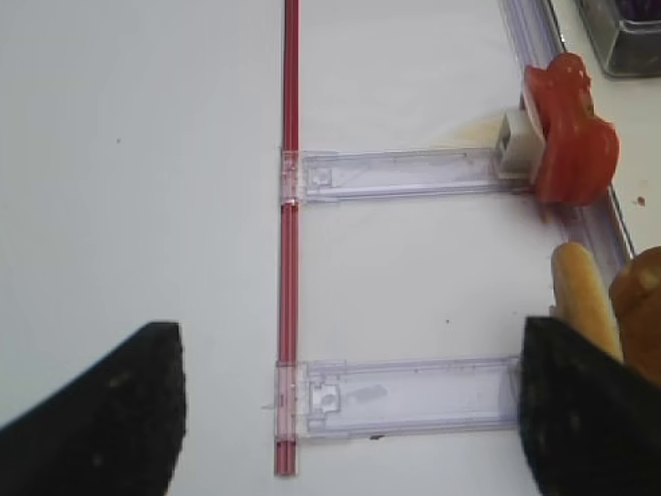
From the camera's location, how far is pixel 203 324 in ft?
1.196

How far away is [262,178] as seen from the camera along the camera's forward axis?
413 millimetres

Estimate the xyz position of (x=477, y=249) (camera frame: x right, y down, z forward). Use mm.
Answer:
(85, 1, 379)

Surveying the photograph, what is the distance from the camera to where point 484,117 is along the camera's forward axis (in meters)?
0.429

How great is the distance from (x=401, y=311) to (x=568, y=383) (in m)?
0.265

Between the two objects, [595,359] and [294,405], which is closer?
[595,359]

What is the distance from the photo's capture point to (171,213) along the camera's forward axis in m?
0.404

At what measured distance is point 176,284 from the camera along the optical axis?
379 millimetres

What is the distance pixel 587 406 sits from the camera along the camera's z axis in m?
0.092

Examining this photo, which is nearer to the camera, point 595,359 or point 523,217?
point 595,359

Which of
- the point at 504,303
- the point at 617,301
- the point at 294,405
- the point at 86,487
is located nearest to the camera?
the point at 86,487

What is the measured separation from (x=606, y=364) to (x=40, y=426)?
3.03 inches

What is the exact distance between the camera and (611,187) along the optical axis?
36.3 centimetres

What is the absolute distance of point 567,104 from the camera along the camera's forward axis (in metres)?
0.354

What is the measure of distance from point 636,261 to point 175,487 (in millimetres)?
242

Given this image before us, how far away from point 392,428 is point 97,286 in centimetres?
18.3

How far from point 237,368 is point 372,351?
72mm

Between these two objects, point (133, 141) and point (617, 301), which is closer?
point (617, 301)

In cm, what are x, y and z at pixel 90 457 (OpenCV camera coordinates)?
(-2.9, 2.6, 8.4)

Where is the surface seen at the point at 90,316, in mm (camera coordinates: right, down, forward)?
(-132, 37, 371)

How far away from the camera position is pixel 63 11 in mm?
506

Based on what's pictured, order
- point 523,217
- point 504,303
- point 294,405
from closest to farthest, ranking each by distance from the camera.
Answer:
point 294,405
point 504,303
point 523,217

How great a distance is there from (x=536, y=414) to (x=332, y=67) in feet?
1.256
